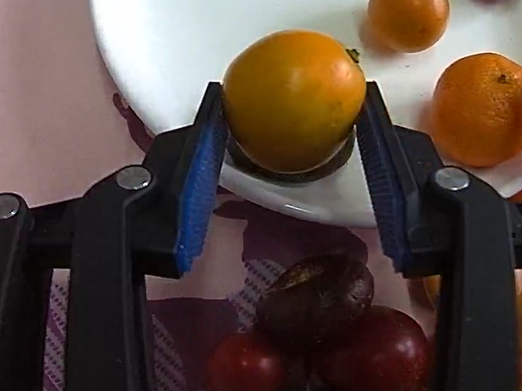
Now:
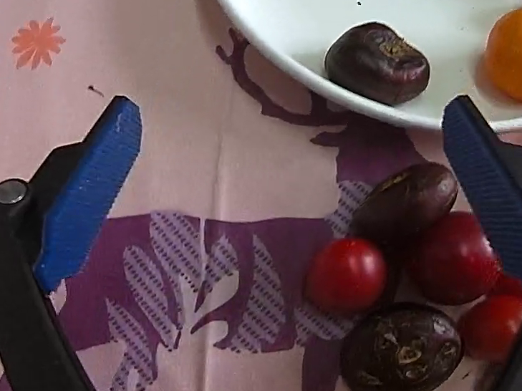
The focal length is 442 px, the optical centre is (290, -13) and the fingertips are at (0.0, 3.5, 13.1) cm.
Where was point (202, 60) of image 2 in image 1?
[99, 111]
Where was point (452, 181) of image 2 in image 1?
[368, 281]
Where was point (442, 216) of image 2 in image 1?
[355, 320]
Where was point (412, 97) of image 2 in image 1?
[331, 171]
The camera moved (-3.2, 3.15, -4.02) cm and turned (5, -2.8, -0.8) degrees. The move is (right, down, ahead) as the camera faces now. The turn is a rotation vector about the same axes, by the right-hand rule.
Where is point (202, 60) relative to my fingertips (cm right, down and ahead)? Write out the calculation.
Match in image 1: (99, 111)
Lens distortion: too large to triangulate
Depth ≈ 21.2 cm
Right of the camera ≈ -4.4 cm
Down from the camera ≈ 3.6 cm
Offset = (right, down, depth) - fingertips = (-4.4, 3.6, 21.2) - (0.0, 3.5, 13.1) = (-4.4, 0.1, 8.1) cm
Between the fingers? no
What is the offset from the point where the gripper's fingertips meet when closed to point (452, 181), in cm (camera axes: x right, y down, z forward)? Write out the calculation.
Match in image 1: (368, 281)
Lens distortion: too large to triangulate
Depth ≈ 14.3 cm
Right of the camera ≈ 5.9 cm
Down from the camera ≈ 7.1 cm
Offset = (right, down, depth) - fingertips = (5.9, 7.1, 14.3) - (0.0, 3.5, 13.1) = (5.9, 3.6, 1.2) cm
Between the fingers? no
